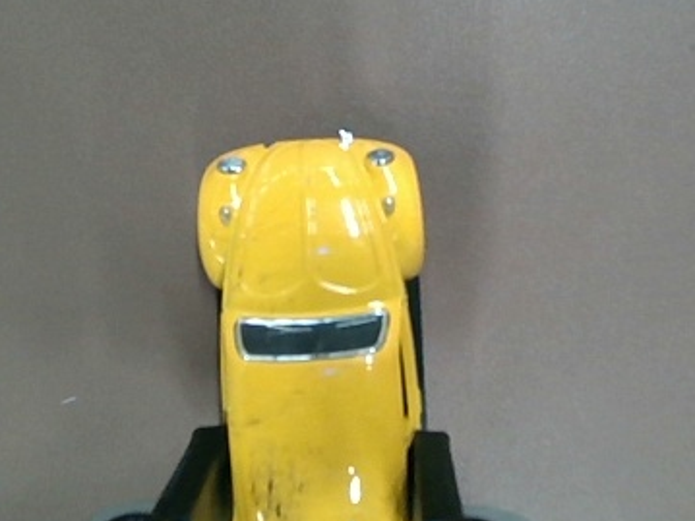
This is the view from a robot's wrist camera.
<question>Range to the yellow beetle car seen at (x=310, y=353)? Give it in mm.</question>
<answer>141</answer>
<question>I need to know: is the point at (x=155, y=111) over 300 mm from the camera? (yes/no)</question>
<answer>no</answer>
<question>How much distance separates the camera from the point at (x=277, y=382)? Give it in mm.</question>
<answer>141</answer>
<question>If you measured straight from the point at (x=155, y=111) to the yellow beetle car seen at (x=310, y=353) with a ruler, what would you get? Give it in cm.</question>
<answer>7</answer>
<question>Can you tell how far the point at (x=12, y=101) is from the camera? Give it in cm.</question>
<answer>17</answer>
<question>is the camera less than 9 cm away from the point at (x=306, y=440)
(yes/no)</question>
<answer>no</answer>
